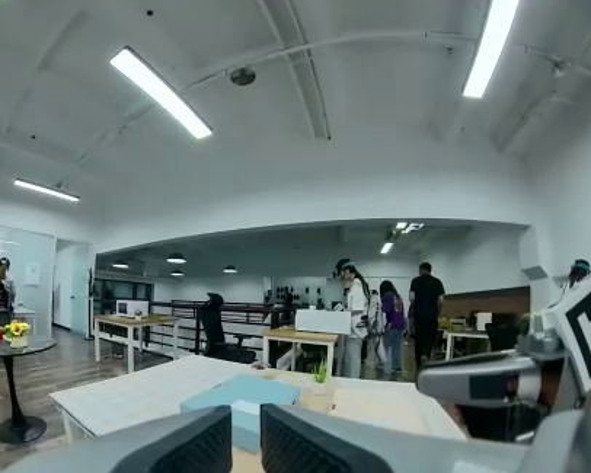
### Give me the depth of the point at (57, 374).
approx. 1314 mm

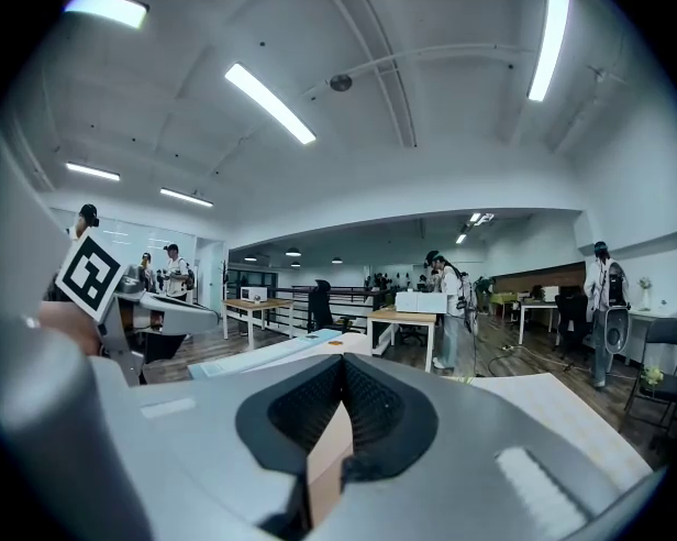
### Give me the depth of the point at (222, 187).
approx. 3753 mm

